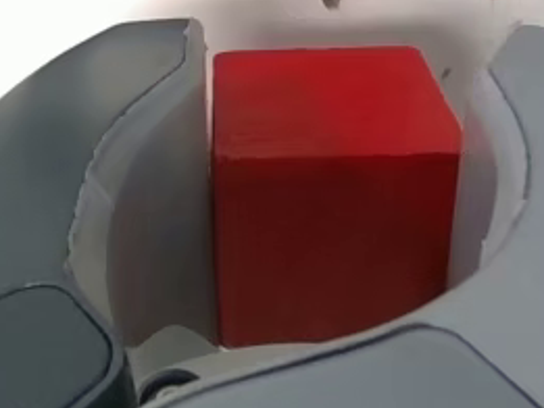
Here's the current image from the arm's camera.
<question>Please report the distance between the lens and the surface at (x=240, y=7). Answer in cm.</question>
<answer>around 18.7 cm</answer>
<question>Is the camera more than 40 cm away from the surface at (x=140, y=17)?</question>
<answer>no</answer>
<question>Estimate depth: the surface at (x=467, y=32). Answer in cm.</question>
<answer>around 19.3 cm</answer>
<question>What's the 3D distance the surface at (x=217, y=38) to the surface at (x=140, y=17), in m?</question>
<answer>around 0.019 m</answer>
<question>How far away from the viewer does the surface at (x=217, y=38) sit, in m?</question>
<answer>around 0.192 m</answer>
